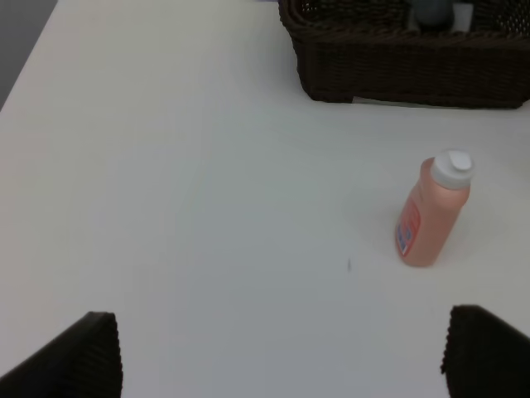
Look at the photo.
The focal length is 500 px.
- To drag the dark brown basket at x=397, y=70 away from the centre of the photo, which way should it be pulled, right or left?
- Right.
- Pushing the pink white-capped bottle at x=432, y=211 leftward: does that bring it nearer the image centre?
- Yes.
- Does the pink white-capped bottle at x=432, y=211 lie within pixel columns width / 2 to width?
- Yes.
